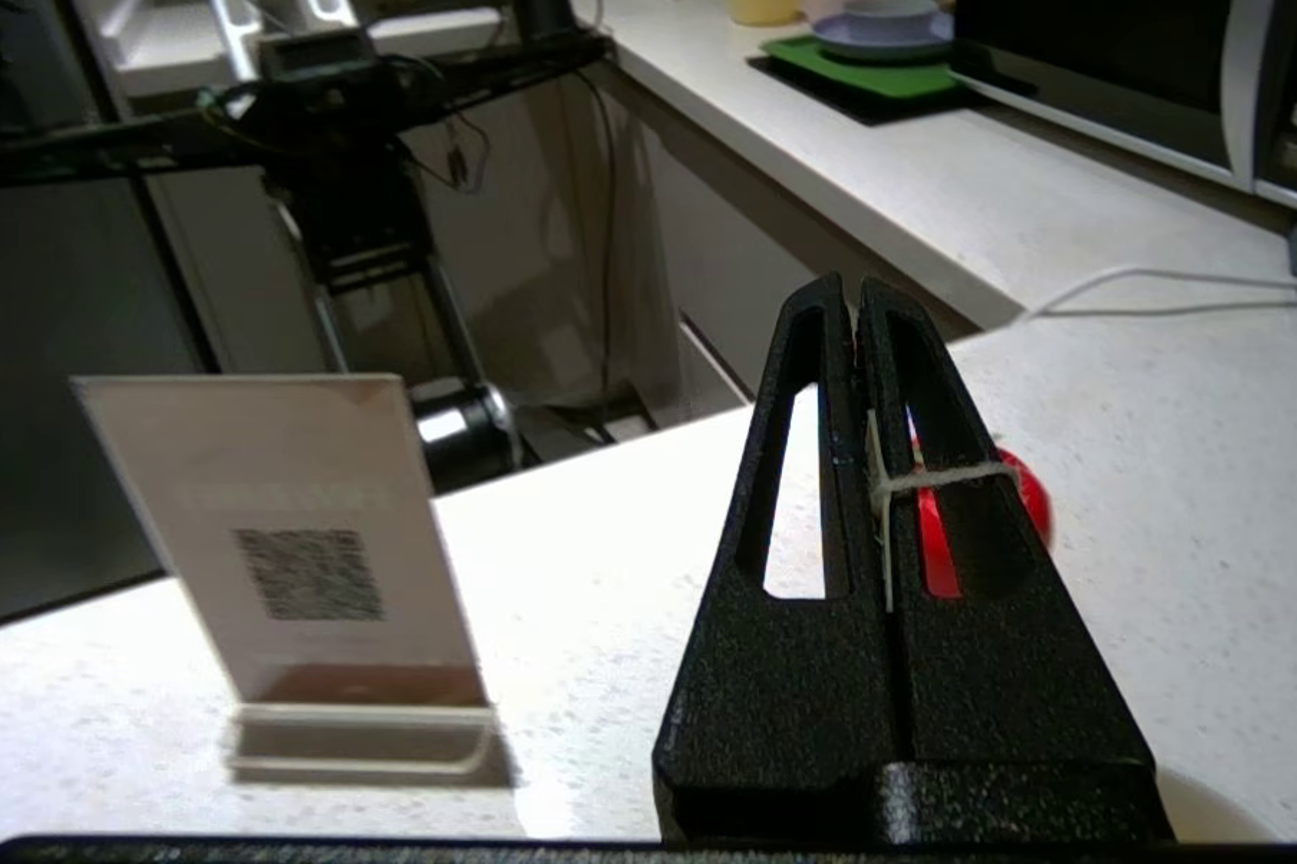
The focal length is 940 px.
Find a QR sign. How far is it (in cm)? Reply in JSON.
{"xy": [307, 564], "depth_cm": 32.1}
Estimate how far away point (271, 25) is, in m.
1.15
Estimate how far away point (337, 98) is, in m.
1.05
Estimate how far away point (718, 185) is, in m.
1.15
